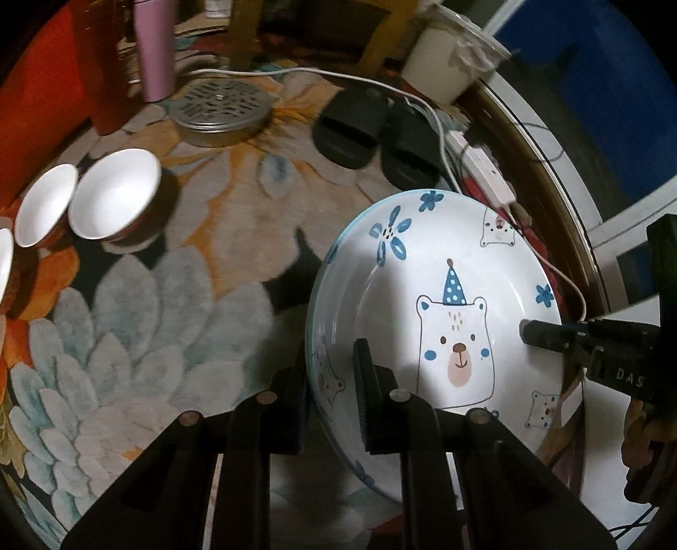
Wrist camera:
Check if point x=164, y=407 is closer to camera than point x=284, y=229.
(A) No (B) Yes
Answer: B
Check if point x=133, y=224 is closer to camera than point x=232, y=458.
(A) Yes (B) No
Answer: B
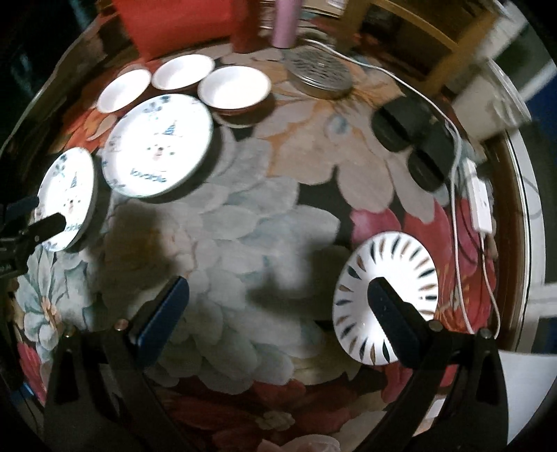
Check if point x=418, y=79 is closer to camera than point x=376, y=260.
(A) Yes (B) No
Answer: B
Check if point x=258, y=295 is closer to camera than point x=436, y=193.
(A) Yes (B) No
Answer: A
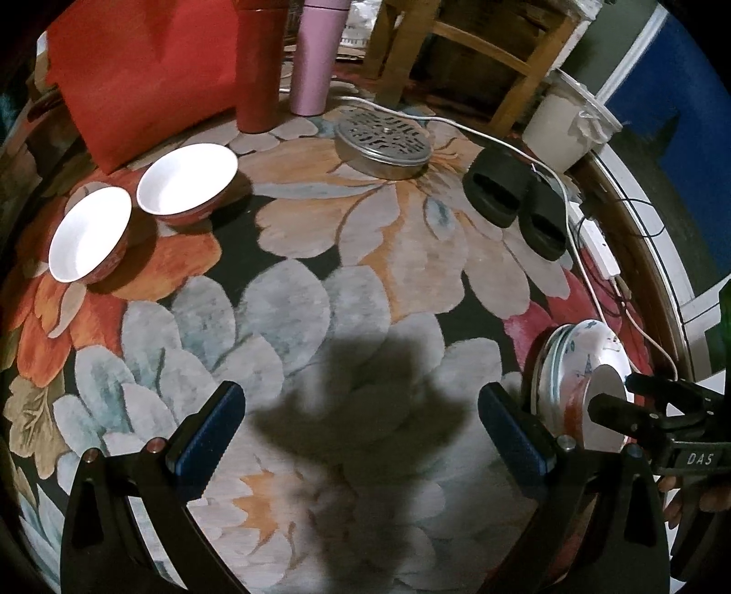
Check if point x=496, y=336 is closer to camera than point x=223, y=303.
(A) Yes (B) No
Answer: B
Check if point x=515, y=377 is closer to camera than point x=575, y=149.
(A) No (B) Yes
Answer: B
